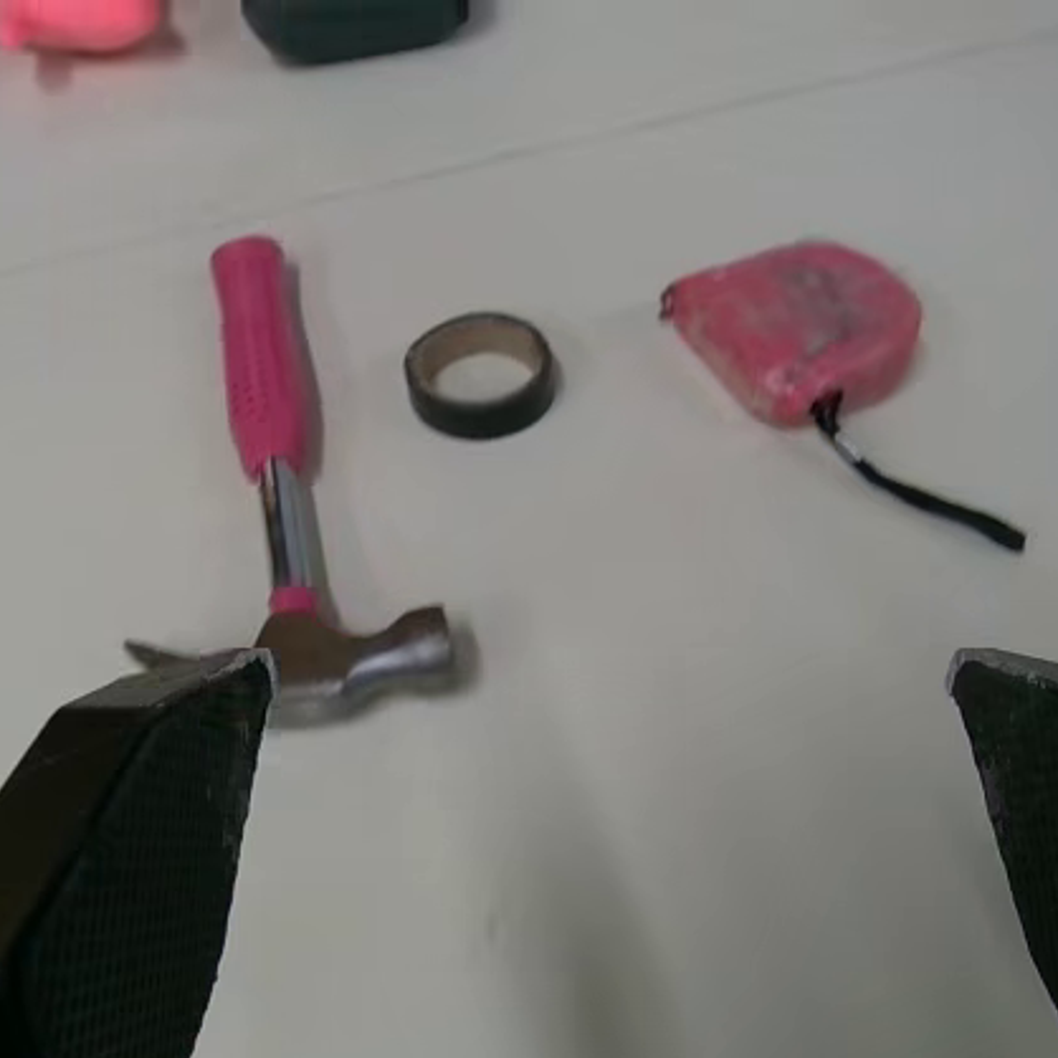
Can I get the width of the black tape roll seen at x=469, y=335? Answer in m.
0.04 m

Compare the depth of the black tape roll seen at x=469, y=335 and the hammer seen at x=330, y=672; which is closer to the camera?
the hammer

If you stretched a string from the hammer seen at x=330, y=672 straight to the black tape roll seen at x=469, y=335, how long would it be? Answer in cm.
12 cm

